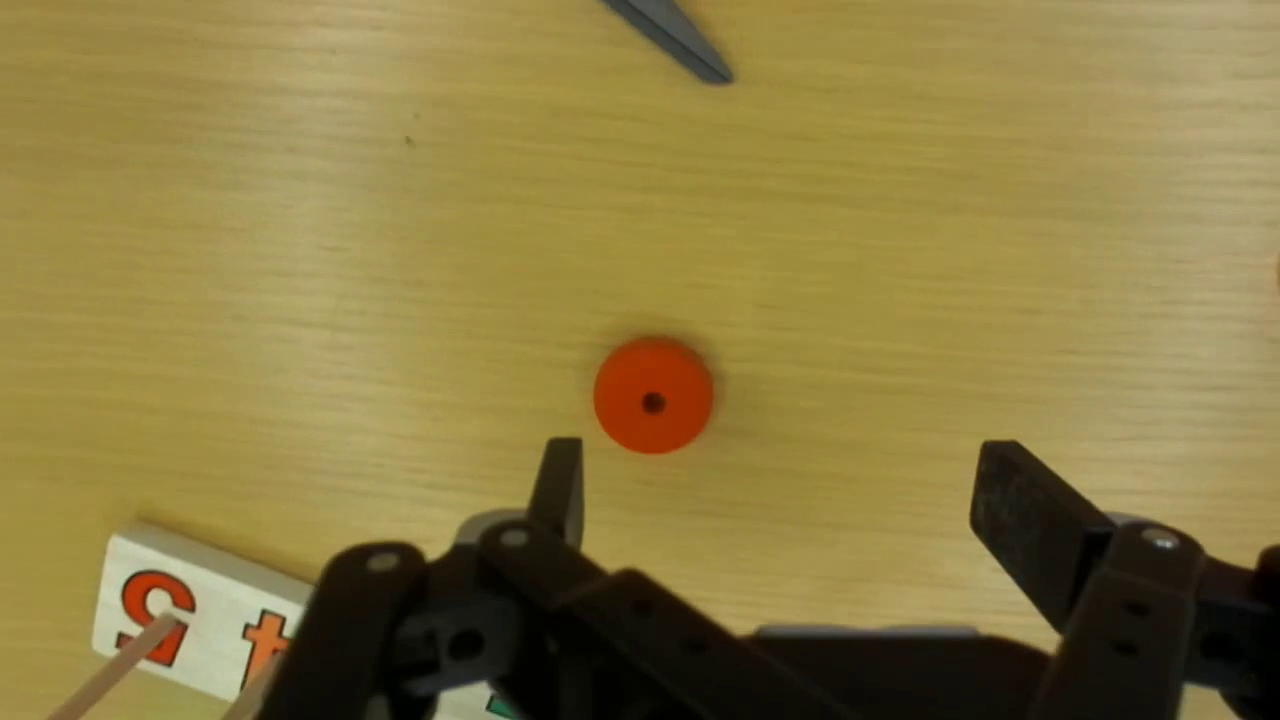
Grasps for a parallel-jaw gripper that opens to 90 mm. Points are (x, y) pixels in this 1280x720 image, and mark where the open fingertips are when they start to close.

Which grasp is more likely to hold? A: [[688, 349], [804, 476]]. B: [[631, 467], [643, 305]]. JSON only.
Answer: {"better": "B", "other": "finger_hits_object"}

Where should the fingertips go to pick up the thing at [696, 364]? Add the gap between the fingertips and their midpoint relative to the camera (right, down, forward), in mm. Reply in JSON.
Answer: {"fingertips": [[562, 378], [745, 404]], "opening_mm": 58, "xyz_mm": [3, 9, 231]}

